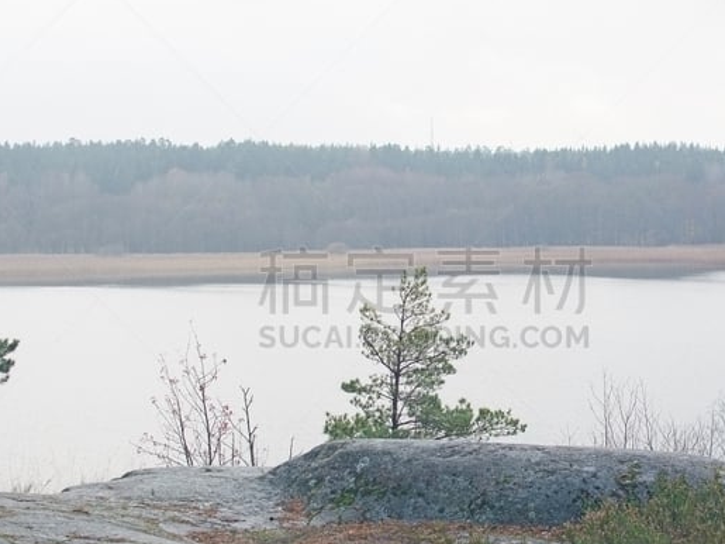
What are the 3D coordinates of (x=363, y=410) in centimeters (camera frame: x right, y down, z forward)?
(2, 209, 1558)

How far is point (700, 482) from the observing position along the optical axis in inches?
289

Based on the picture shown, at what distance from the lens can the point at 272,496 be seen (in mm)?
8706

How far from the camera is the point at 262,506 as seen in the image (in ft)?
27.6

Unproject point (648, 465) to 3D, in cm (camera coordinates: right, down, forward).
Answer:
(216, 146, 768)

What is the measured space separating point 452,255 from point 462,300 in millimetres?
15738

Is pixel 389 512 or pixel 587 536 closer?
pixel 587 536

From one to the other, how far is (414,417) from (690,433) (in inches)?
389

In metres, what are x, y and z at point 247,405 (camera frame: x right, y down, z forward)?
(-2.02, 2.34, 18.30)

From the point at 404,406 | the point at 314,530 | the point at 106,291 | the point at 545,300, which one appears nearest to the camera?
the point at 314,530

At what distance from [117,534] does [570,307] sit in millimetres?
42190

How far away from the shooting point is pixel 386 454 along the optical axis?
27.5 ft

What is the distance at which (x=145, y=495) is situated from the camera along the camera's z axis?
8.38 metres

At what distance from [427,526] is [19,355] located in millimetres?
30548

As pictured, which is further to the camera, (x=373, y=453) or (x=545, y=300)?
(x=545, y=300)

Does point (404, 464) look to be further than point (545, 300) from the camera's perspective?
No

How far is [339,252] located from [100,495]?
49.3 metres

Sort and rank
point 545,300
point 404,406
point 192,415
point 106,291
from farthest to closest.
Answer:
1. point 106,291
2. point 545,300
3. point 192,415
4. point 404,406

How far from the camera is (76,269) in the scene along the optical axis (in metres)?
68.3

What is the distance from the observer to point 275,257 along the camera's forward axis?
200 ft

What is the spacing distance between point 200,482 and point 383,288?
3382cm

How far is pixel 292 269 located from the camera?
62039 millimetres

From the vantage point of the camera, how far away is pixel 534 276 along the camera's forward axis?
55810 millimetres
